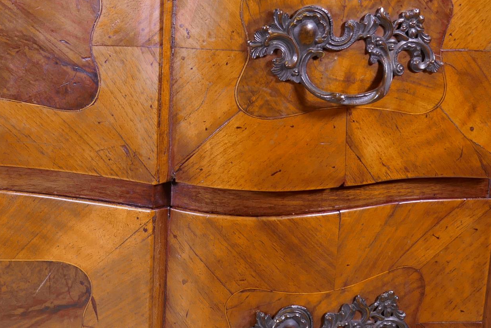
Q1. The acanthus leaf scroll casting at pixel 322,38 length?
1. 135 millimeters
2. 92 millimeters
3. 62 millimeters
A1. 1. 135 millimeters

